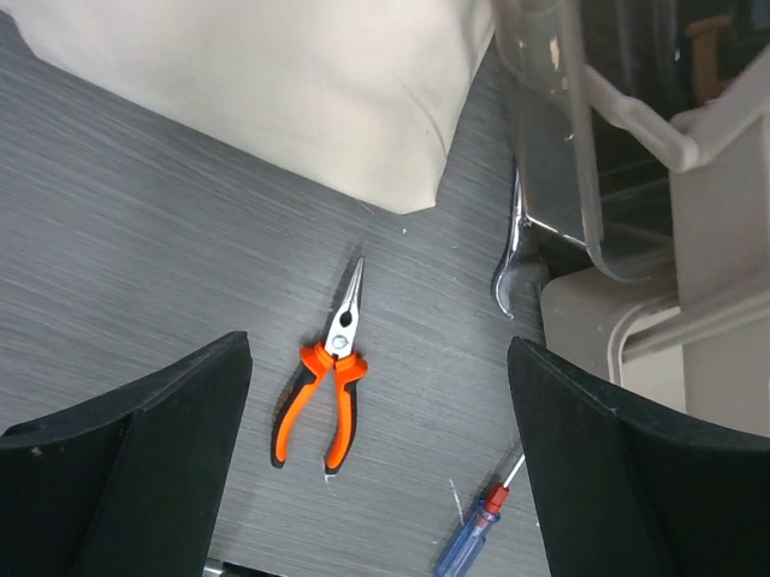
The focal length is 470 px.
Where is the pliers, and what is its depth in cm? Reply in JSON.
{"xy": [335, 354], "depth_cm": 31.2}
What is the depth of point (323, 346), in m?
0.312
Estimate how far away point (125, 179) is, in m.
0.282
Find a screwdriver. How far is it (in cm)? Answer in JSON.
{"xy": [469, 541], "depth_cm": 36.9}
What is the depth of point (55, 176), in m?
0.275
